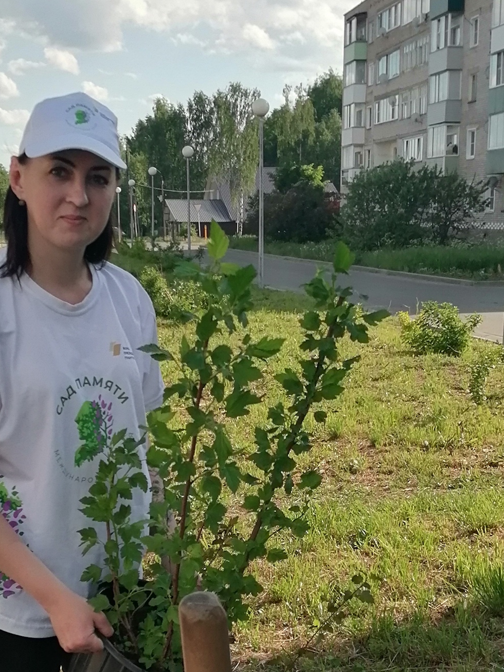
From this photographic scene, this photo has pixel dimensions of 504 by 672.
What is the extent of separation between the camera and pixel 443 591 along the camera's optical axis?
222 inches

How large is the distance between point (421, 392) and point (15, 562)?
944cm

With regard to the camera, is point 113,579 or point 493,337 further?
point 493,337

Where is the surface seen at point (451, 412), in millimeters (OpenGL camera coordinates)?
(1630, -631, -10304)

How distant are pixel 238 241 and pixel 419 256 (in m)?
24.1

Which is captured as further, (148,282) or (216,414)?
(148,282)

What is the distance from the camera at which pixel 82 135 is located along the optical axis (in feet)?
7.60

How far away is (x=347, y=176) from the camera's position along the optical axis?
74.8 metres

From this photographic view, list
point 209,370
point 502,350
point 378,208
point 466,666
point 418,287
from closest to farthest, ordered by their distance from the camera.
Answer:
point 209,370 → point 466,666 → point 502,350 → point 418,287 → point 378,208

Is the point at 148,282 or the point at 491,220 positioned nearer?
the point at 148,282

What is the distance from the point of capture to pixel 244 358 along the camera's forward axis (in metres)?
2.31

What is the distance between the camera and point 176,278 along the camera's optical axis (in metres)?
2.27

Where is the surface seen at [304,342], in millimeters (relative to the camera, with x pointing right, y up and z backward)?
(105, -16, -2557)

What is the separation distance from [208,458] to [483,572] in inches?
143

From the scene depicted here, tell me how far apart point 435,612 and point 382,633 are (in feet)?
1.27

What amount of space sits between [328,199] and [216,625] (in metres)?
67.3

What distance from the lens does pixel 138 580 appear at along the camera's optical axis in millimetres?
2424

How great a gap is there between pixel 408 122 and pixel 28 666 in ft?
217

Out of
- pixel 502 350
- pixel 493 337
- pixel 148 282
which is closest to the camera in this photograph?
pixel 502 350

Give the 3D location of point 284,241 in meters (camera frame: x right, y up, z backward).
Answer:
(1.64, 4.86, -66.42)

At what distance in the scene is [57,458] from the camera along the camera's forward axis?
7.65 feet

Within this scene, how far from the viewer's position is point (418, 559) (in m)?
6.13

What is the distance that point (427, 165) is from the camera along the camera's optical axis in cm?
5700
